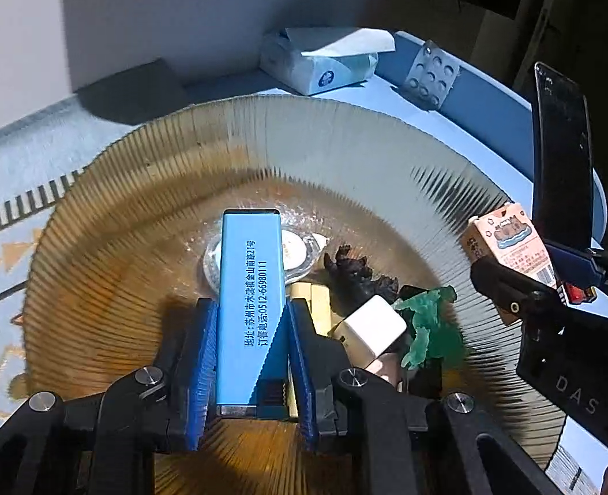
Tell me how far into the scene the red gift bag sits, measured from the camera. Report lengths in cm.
This photo doesn't show any red gift bag.
